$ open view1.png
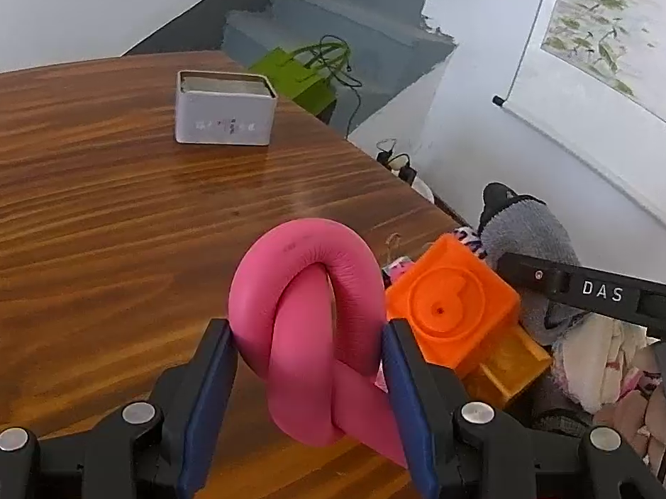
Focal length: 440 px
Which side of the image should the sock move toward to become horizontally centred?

Left.

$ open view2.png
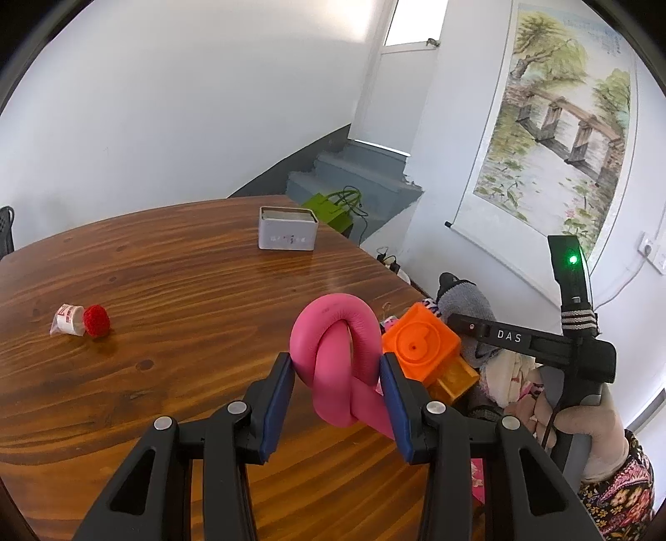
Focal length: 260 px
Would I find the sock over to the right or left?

Right.

